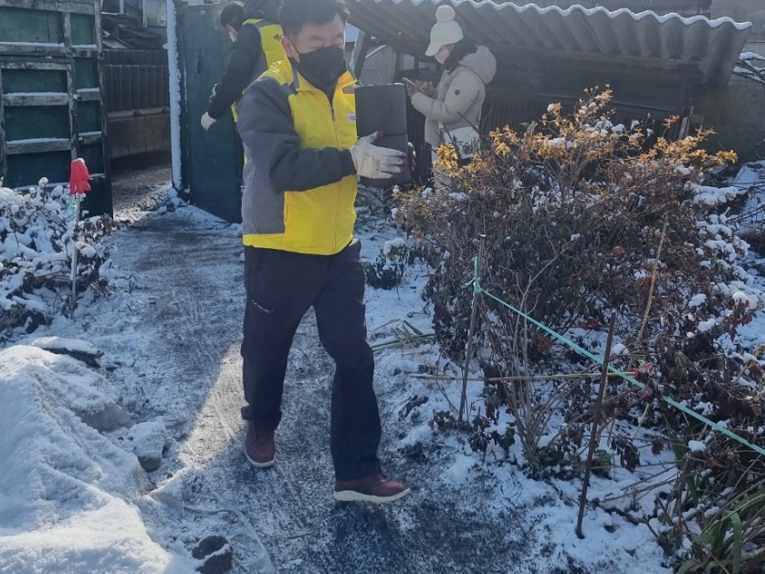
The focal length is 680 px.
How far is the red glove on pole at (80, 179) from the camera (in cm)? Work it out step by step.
Edge pixels: (78, 157), (81, 195)
Real span ≈ 22.1 cm
Apparent span = √((81 - 78)² + (195 - 157)²) = 38 px
Depth = focal length · real span / apparent span = 680 · 22.1 / 38 = 395.5 cm
